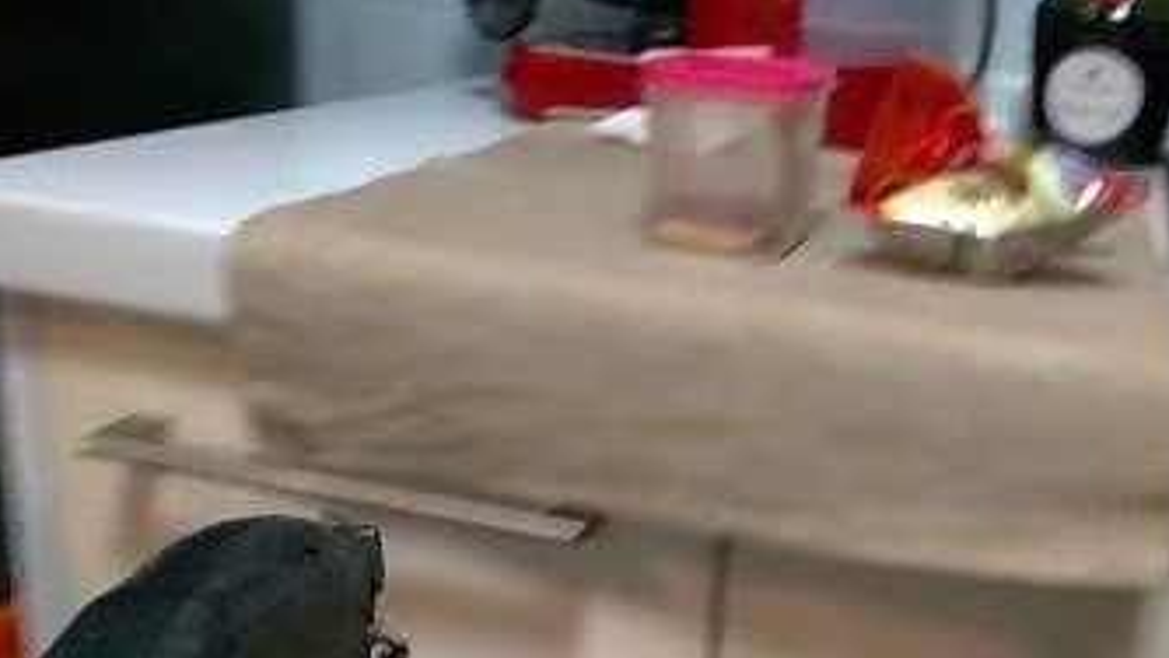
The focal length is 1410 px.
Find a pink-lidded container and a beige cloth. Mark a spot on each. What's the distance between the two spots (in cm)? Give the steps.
Pink-lidded container: pixel (733, 113), depth ≈ 50.0 cm
Beige cloth: pixel (467, 323), depth ≈ 47.4 cm
Gap in the image plane ≈ 11.7 cm
Depth gap = 50.0 - 47.4 = 2.6 cm
Total distance = sqrt(gap in the image plane^2 + depth gap^2) = sqrt(11.7^2 + 2.6^2) = 12.0 cm
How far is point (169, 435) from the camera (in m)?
0.54
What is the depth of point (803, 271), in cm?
49.4
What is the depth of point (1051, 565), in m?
0.43
